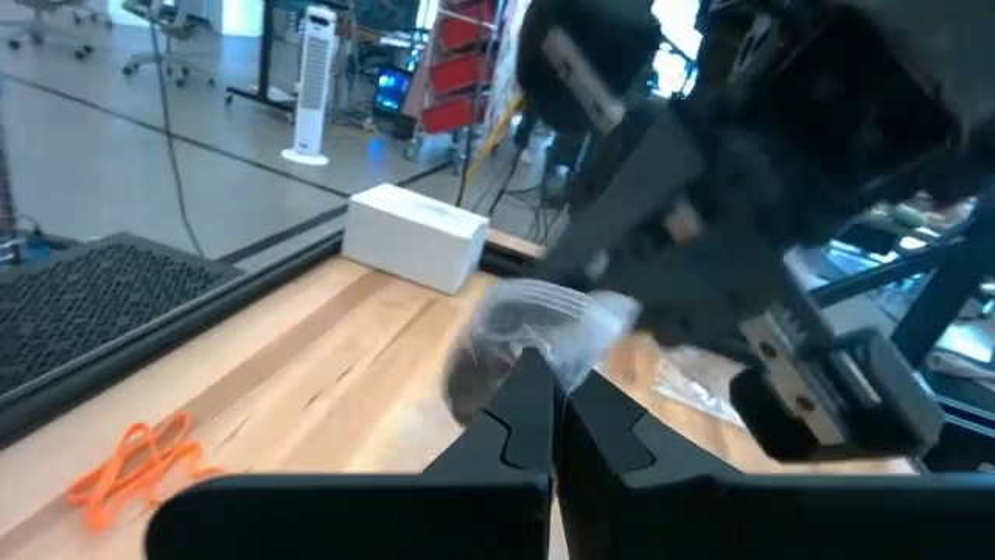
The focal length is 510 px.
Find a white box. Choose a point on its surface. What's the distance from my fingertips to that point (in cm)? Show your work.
Where the fingertips would meet: pixel (548, 372), depth ≈ 11.0 cm
White box: pixel (415, 238), depth ≈ 61.0 cm
Forward = object depth - fingertip depth = 61.0 - 11.0 = 50.0 cm
Right of the fingertips ≈ -11.4 cm
Down from the fingertips ≈ -7.4 cm
Distance = √(forward² + right² + down²) = √(50.0² + (-11.4)² + (-7.4)²) = 51.8 cm
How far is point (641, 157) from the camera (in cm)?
15.0
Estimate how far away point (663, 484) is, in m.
0.050
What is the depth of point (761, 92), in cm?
15.1
